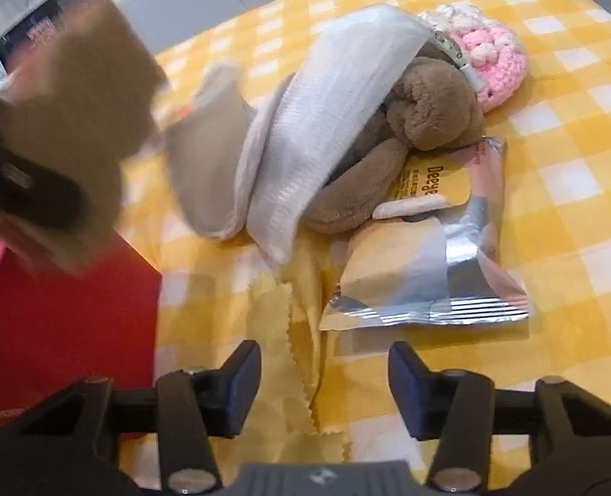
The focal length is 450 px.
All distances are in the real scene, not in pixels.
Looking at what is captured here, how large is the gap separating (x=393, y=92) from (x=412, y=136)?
0.074 feet

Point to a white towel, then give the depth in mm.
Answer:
(333,104), 209 mm

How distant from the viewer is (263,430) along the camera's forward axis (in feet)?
0.61

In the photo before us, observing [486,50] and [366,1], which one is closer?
[486,50]

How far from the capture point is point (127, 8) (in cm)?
147.6

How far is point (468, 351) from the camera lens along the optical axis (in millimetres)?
184

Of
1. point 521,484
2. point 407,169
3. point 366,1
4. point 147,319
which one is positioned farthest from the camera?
point 366,1

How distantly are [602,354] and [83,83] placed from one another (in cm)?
24.4

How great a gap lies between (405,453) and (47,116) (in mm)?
195

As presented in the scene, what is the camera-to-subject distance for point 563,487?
0.05 metres

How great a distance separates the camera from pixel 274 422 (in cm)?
18.8

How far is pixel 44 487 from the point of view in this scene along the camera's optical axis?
0.160 ft

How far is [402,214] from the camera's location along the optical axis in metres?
0.20

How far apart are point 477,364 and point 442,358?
16 mm

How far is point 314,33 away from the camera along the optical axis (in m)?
0.40

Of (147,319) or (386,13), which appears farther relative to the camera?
(147,319)

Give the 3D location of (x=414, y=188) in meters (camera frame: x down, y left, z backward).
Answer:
(-0.029, -0.053, -0.216)

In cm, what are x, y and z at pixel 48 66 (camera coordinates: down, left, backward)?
(-7.0, 10.1, -14.4)
